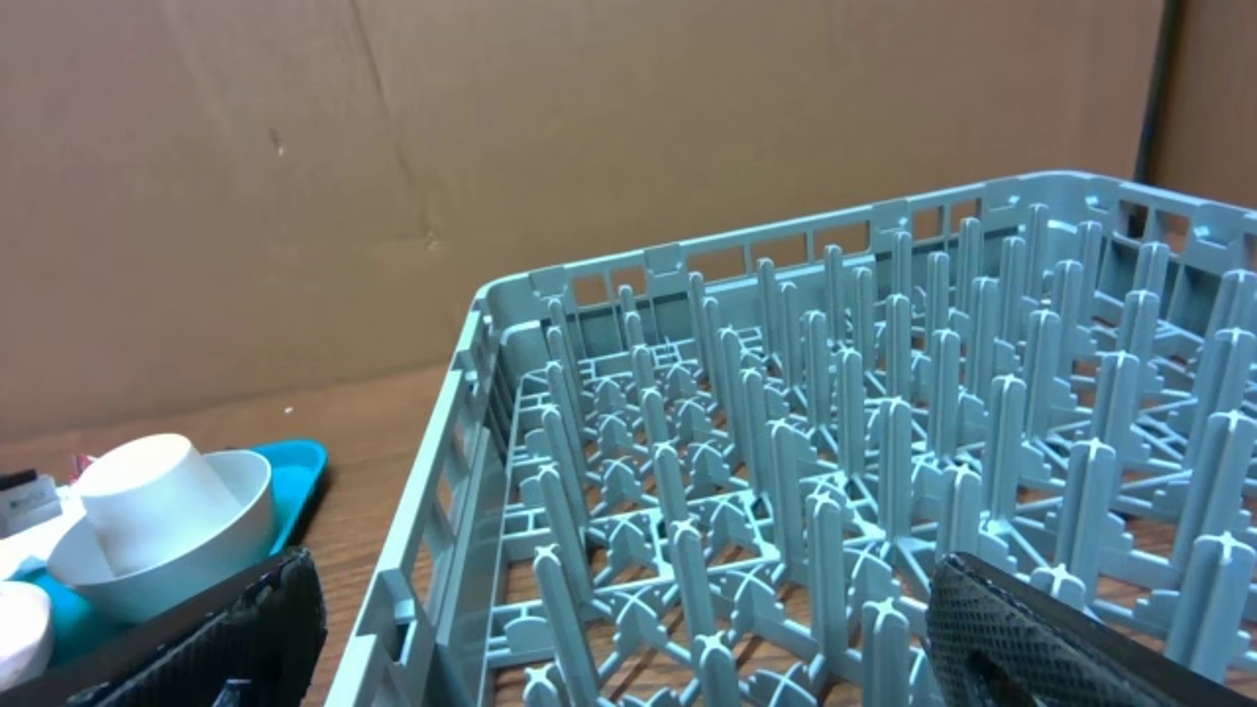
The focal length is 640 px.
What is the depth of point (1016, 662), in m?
0.07
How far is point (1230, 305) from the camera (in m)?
0.34
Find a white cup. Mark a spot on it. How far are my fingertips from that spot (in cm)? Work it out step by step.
Where the fingertips would meet: pixel (621, 585), depth ≈ 9.5 cm
White cup: pixel (160, 501), depth ≈ 35.8 cm
Ahead = object depth - fingertip depth = 35.8 - 9.5 = 26.3 cm
Right of the fingertips ≈ -26.2 cm
Down from the fingertips ≈ 5.1 cm
Total distance = √(ahead² + right² + down²) = √(26.3² + (-26.2)² + 5.1²) = 37.5 cm
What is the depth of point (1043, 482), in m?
0.34
